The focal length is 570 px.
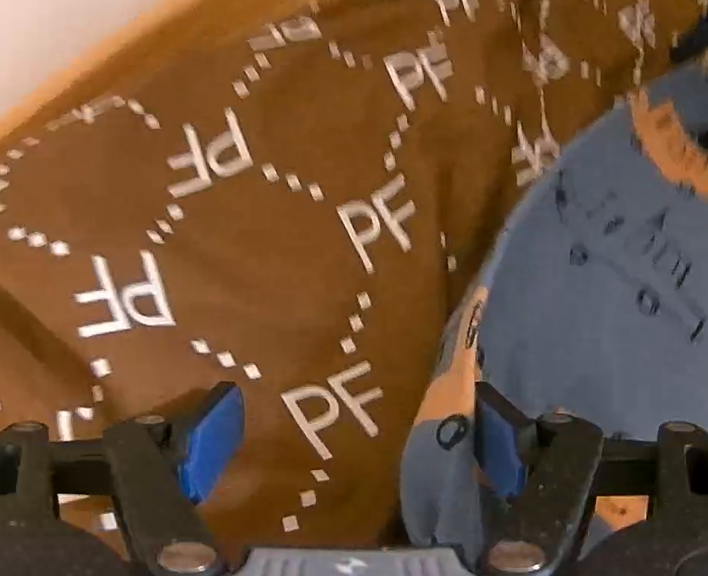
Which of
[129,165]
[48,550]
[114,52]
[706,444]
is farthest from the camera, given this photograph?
[114,52]

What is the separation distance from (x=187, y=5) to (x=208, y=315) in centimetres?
19.0

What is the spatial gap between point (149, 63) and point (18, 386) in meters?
0.19

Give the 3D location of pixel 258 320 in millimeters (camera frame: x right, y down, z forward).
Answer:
(-35, 12, 207)

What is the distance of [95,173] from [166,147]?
0.03 m

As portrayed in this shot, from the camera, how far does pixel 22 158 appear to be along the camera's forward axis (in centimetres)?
20.7

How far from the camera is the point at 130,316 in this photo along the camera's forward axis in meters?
0.19

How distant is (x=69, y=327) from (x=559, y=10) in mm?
328

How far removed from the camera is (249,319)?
20.7cm

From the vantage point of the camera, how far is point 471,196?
23.9 cm

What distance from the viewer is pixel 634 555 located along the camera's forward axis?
0.06m

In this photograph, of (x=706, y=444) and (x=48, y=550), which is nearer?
(x=48, y=550)

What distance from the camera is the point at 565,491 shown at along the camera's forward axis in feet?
0.24

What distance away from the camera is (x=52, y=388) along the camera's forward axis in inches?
7.02

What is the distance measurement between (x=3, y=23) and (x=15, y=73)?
0.04 meters

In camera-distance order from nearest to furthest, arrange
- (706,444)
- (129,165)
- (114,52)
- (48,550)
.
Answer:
1. (48,550)
2. (706,444)
3. (129,165)
4. (114,52)

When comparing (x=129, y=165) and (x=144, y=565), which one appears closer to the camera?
(x=144, y=565)

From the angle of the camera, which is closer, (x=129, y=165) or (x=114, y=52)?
(x=129, y=165)

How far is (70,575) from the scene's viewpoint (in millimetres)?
53

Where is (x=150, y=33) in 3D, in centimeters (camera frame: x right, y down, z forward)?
(-11.3, -14.0, 27.4)

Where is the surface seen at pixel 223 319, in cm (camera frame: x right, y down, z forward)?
(-4.8, 1.2, 20.5)

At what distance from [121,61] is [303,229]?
0.15 m

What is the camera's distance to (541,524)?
0.217ft
